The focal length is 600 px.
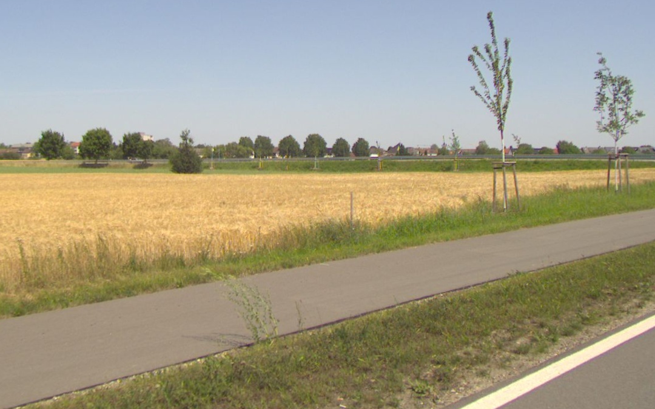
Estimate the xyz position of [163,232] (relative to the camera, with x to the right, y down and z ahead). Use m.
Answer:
(-3.17, 0.55, 11.39)

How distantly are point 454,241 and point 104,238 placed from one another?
25.8ft

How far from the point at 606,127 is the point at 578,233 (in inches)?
572

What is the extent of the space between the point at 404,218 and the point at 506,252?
3854 mm

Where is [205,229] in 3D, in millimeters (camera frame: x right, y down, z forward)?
(-2538, 523, 12330)

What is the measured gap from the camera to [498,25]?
20.9 m

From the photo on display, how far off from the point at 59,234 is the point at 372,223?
7807 millimetres

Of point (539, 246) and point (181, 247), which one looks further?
point (539, 246)

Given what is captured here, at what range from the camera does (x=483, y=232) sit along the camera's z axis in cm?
1569

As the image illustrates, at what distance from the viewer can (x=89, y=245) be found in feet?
34.8

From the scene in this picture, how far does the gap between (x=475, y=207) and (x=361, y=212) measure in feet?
23.8

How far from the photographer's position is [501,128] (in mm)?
20862

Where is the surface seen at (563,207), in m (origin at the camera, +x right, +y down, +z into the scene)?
(7.46, 0.03, 21.01)

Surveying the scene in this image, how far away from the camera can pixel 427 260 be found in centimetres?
1175

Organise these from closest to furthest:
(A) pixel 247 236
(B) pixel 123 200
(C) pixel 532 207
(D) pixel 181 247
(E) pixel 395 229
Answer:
1. (D) pixel 181 247
2. (A) pixel 247 236
3. (E) pixel 395 229
4. (C) pixel 532 207
5. (B) pixel 123 200

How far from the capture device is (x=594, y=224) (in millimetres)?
17431

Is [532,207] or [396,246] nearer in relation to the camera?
[396,246]

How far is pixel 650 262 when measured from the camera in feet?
28.8

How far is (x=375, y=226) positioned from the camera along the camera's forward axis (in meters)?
15.9

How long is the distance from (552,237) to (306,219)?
5570mm

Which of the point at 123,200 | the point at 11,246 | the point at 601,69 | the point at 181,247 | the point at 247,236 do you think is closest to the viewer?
the point at 11,246

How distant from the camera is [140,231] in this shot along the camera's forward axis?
11.5 meters

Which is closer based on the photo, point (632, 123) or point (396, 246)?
point (396, 246)
